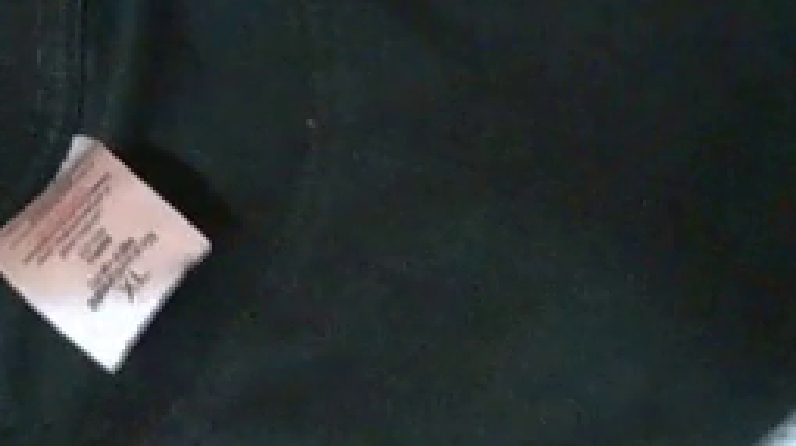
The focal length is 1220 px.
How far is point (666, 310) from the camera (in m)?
0.184
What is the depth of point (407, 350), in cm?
20.4
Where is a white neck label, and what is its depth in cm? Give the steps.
Location: (95, 247)
Opposite edges: (43, 316), (149, 189)
Apparent span = √((149 - 43)² + (316 - 189)²) = 165 px
True span ≈ 3.1 cm
Depth = focal length · true span / apparent span = 1220 · 3.1 / 165 = 22.9 cm
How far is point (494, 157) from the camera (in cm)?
20.0
